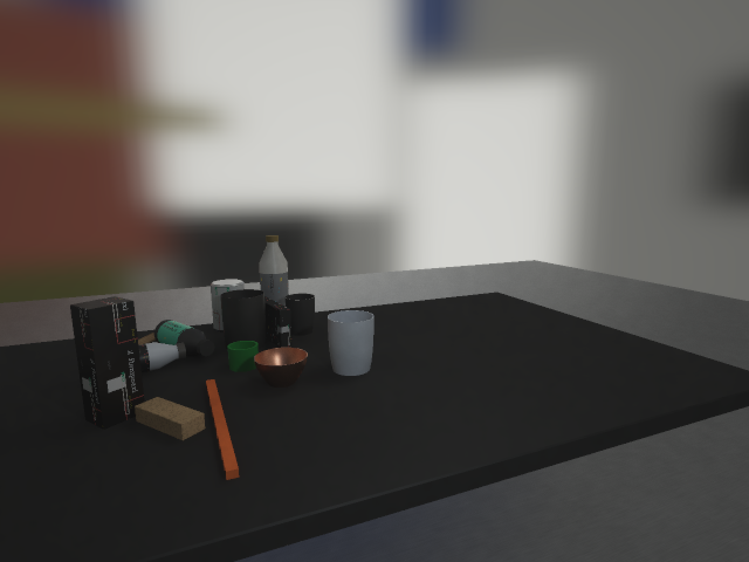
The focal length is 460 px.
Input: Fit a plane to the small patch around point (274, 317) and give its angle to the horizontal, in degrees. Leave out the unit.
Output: 90
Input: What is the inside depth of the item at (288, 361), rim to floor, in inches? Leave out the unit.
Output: 2
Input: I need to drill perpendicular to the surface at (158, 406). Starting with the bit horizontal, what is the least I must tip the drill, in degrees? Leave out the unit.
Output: 89
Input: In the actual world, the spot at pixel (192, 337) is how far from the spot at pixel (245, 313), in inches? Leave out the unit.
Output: 4
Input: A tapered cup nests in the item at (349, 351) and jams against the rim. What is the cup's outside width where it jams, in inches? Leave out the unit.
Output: 3
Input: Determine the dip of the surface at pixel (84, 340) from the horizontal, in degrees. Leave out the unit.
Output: 90
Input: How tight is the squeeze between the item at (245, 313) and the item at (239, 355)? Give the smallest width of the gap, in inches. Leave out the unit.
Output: 2
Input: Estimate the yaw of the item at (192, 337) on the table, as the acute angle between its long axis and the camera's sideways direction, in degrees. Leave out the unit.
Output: 40
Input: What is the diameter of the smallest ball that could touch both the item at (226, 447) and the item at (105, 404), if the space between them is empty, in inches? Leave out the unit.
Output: 3
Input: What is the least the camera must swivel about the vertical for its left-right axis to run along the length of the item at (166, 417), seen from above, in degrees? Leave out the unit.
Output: 31
